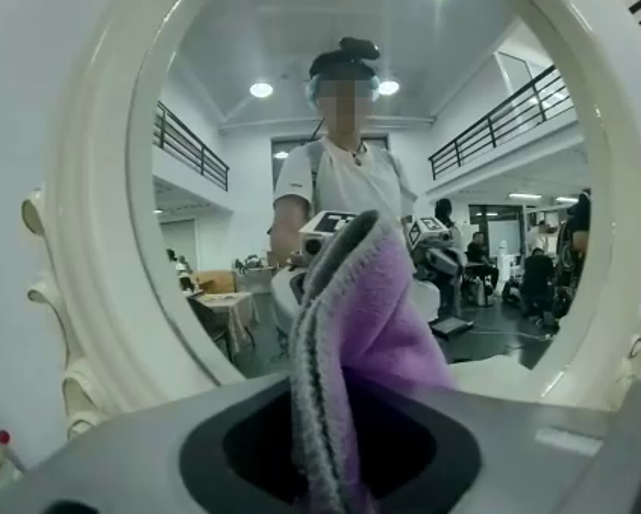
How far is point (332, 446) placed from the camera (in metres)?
0.063

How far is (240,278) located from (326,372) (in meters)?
5.862

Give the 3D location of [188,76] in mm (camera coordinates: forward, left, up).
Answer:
(3532, 2630, 3663)

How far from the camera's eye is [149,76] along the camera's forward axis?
0.119m

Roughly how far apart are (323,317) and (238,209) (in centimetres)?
620.3

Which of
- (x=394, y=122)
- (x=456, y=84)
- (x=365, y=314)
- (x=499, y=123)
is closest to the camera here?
(x=365, y=314)

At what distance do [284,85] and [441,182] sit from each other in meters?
4.456

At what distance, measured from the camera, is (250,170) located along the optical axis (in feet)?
18.852

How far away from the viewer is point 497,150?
11.492ft

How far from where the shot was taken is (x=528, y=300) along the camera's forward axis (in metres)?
2.719

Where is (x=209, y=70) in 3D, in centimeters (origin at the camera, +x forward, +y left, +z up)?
(354.6, 216.9, 372.3)

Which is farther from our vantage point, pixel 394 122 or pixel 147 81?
pixel 394 122

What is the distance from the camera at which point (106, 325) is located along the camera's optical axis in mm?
96

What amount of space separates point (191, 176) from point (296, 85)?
9.882 feet

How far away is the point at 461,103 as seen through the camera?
4.396 meters

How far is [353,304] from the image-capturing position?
9.2 centimetres

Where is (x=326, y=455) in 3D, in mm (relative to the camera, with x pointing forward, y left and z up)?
(62, -2, -66)

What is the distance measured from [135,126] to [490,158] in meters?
5.297

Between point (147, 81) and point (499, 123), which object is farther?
point (499, 123)

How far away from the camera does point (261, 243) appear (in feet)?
18.869

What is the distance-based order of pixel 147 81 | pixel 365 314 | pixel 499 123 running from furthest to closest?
1. pixel 499 123
2. pixel 147 81
3. pixel 365 314

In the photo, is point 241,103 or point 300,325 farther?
point 241,103

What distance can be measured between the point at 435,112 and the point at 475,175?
8.174ft
